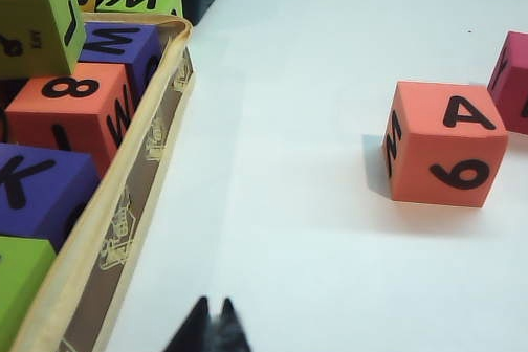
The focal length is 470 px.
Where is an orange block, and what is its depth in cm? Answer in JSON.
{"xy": [445, 139], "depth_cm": 24.6}
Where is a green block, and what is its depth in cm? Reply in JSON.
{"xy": [17, 8], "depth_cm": 25.5}
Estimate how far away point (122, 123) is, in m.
0.288
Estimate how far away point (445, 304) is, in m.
0.225
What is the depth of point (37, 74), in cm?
28.1
